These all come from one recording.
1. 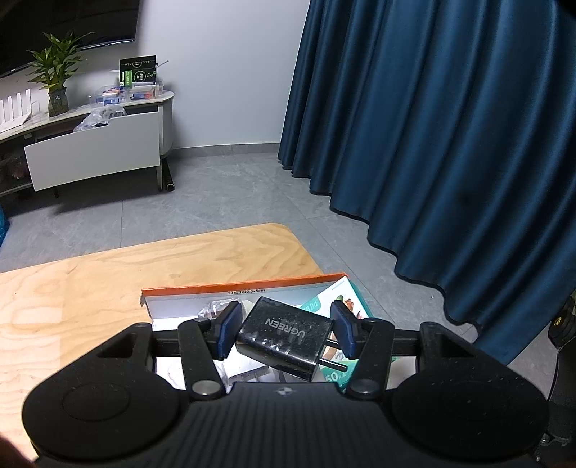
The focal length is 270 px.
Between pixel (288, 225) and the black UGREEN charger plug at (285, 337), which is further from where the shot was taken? pixel (288, 225)
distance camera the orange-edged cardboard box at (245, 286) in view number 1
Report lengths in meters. 0.273 m
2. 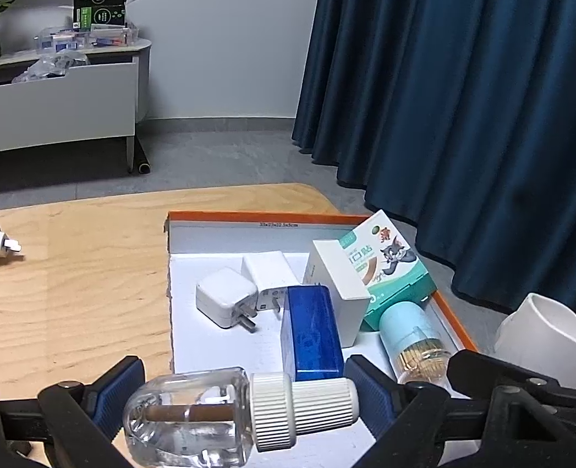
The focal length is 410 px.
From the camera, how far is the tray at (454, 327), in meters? 0.321 m
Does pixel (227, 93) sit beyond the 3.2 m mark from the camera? no
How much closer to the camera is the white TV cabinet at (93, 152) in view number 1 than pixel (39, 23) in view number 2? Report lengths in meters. 0.395 m
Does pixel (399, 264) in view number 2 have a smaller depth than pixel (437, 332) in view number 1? no
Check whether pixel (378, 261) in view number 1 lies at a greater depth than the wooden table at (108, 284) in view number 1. yes
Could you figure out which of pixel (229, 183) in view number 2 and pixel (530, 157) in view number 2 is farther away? pixel (229, 183) in view number 2
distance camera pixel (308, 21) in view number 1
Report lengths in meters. 1.030 m
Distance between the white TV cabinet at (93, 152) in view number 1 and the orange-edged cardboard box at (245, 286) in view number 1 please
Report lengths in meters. 0.956 m
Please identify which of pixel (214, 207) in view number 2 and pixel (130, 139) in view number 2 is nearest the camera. pixel (214, 207) in view number 2
